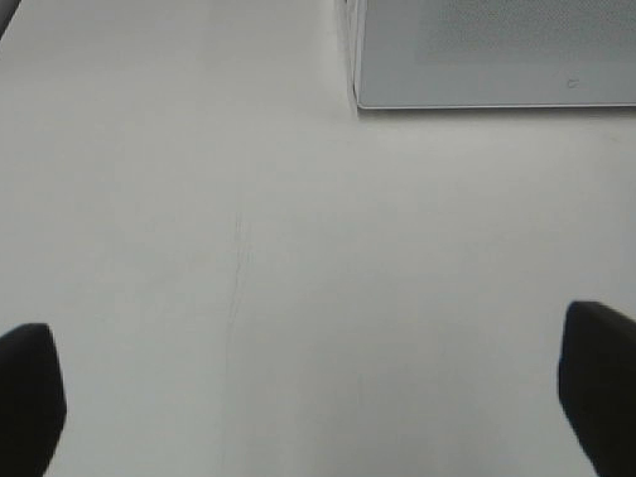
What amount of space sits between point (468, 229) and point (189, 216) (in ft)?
0.69

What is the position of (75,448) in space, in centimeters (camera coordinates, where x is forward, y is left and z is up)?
(36.6, 13.9, -12.0)

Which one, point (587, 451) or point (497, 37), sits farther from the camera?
point (497, 37)

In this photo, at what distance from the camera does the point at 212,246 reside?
1.492 ft

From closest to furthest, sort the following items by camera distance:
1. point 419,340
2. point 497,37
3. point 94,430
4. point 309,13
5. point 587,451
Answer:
point 587,451, point 94,430, point 419,340, point 497,37, point 309,13

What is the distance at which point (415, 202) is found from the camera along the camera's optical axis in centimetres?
48.1

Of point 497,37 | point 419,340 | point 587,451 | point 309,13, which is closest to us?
point 587,451

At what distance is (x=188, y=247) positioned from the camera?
17.87 inches

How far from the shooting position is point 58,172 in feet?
1.64

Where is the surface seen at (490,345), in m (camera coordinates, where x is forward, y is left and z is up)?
(0.406, -0.111, -0.068)

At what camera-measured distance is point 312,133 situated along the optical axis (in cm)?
53.0

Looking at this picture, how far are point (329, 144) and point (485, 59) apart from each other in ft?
0.46

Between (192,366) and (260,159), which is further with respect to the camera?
(260,159)

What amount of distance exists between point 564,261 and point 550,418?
0.12m

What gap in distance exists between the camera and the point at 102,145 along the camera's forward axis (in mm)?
520

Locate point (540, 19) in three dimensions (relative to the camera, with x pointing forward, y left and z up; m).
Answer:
(0.466, -0.168, 0.165)

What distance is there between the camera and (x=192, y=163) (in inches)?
19.96

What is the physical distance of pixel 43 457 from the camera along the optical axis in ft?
0.38

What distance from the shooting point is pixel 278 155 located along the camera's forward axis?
0.51 meters

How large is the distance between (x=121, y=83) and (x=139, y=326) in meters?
0.26

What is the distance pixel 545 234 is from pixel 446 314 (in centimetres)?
10.6

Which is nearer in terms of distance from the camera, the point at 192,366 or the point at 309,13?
the point at 192,366

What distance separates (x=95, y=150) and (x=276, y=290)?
0.21 m
